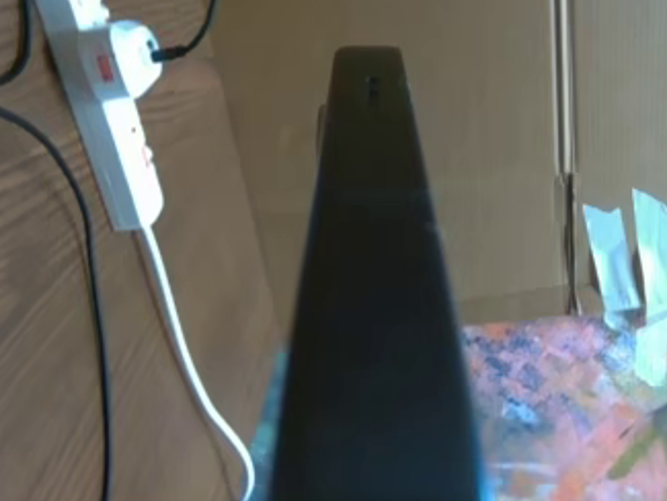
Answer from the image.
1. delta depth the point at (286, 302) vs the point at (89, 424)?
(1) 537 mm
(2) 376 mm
(1) 537 mm
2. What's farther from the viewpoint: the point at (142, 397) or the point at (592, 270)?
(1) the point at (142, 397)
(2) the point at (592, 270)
(2) the point at (592, 270)
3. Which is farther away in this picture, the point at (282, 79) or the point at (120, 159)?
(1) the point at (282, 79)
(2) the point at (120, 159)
(1) the point at (282, 79)
